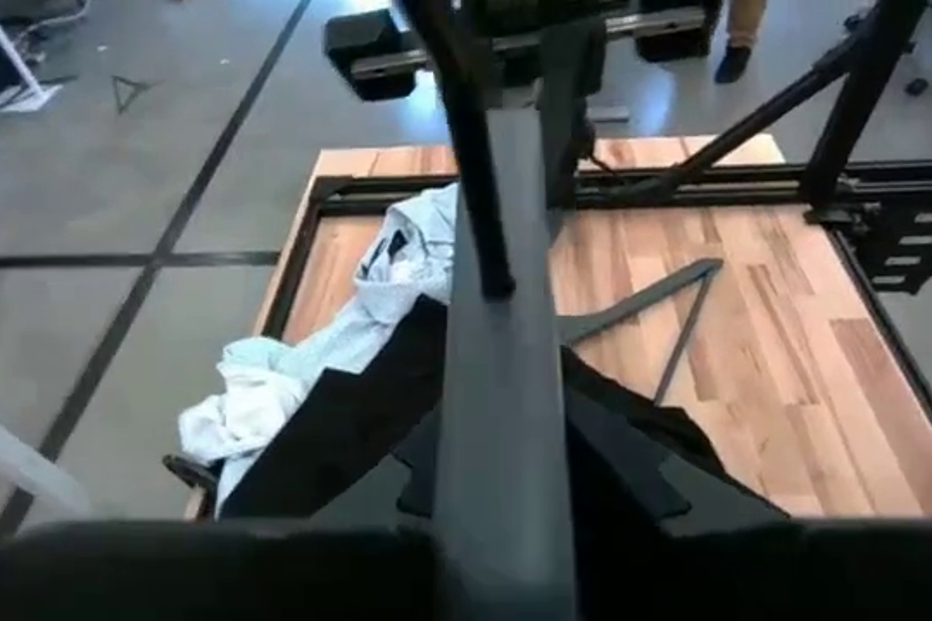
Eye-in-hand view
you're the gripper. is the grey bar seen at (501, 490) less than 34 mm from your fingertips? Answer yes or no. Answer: No.
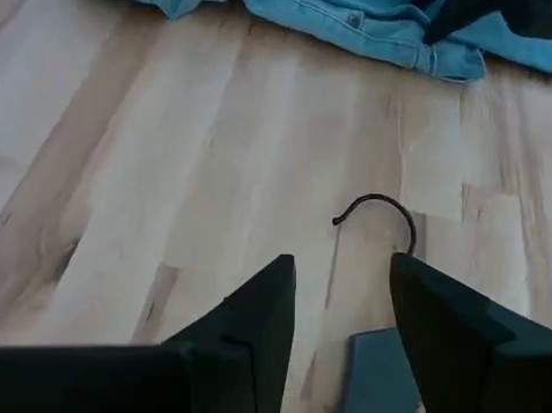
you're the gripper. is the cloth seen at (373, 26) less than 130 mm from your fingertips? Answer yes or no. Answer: No.
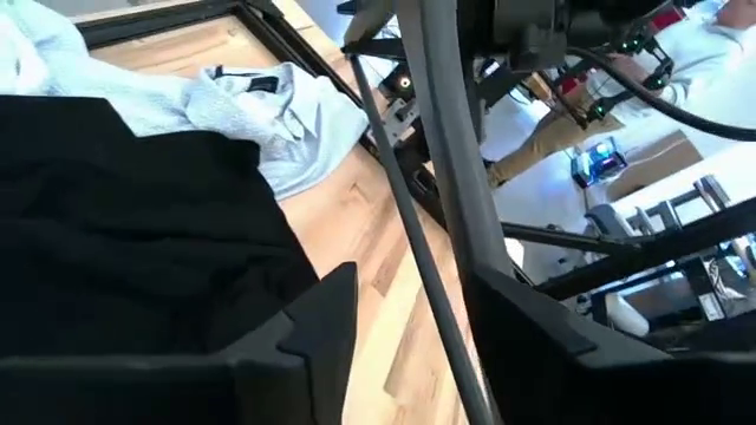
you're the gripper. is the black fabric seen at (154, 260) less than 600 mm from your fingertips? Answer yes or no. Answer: Yes.
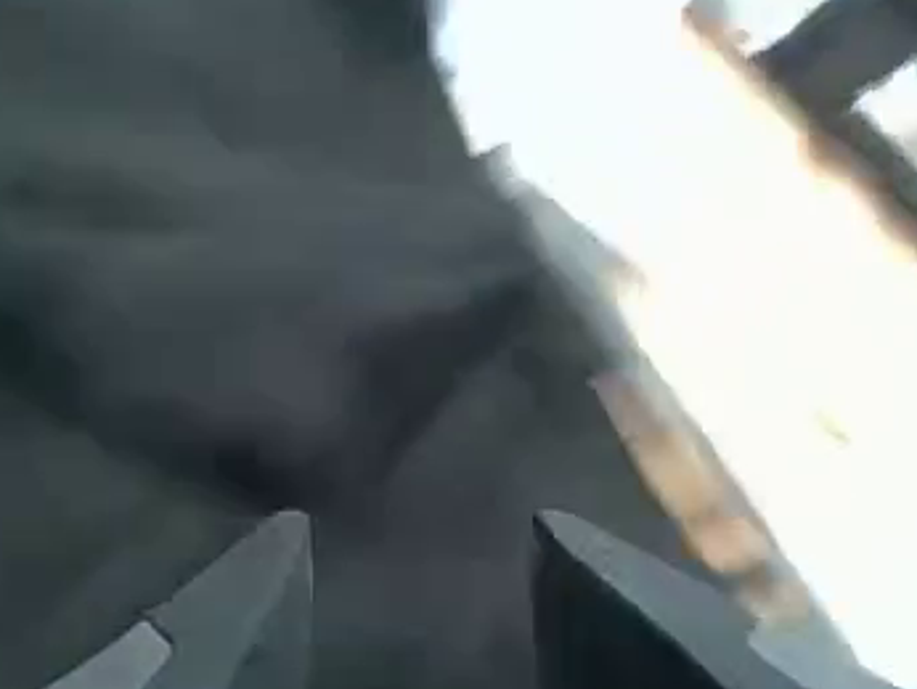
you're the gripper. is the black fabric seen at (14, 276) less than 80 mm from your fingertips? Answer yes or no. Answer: No.
